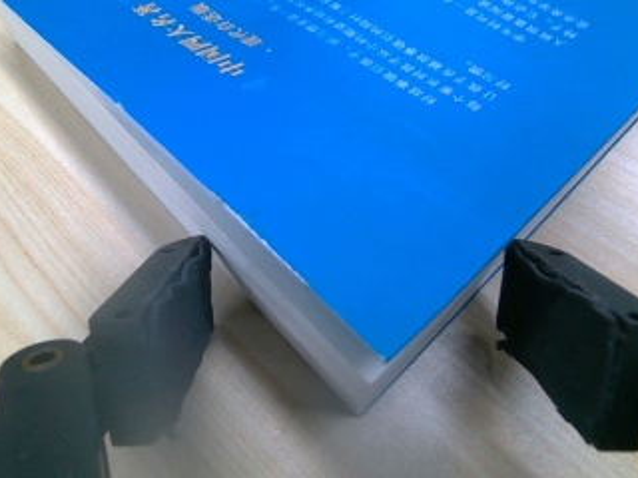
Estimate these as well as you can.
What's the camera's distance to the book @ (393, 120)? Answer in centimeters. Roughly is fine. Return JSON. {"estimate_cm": 8}
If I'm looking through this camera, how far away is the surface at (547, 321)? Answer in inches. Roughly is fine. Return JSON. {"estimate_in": 3}
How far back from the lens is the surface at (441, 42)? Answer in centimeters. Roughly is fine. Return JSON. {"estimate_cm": 9}
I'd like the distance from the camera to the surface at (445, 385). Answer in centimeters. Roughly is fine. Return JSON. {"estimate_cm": 10}
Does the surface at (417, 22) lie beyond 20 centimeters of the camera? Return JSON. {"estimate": false}
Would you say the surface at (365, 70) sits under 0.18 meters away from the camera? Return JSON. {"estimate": true}
